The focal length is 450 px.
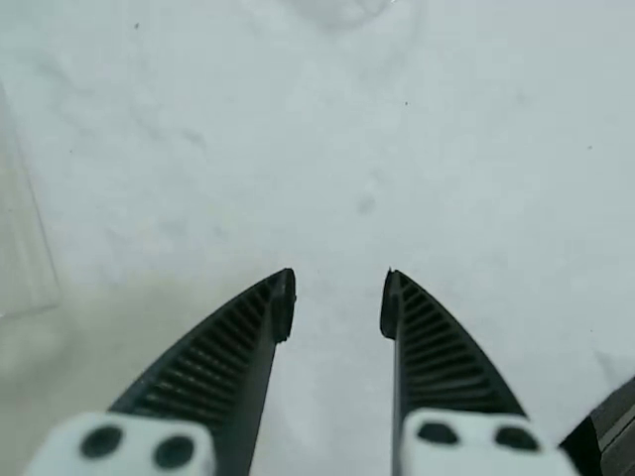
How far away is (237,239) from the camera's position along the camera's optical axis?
0.20 meters

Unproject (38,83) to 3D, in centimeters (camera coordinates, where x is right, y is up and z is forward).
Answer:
(-12.3, 6.6, 19.1)

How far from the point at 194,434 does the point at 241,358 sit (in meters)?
0.03

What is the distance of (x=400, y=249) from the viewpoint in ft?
0.67

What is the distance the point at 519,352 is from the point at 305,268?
0.11 m

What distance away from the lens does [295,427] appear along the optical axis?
0.625 feet

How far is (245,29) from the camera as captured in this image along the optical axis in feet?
0.67

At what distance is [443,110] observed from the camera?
21.2 centimetres

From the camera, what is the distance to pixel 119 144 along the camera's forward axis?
0.19m

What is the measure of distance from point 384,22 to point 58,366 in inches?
8.15

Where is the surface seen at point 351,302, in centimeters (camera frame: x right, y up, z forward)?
(1.1, -2.9, 19.9)

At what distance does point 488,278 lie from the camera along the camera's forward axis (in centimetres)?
20.9

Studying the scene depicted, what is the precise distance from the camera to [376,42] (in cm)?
21.1

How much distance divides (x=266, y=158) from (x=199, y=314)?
2.91 inches

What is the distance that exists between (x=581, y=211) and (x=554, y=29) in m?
0.09

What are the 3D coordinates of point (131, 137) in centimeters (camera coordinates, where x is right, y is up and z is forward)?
(-8.4, 4.4, 19.3)

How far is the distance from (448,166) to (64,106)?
0.17 meters

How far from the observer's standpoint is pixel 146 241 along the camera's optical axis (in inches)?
7.48
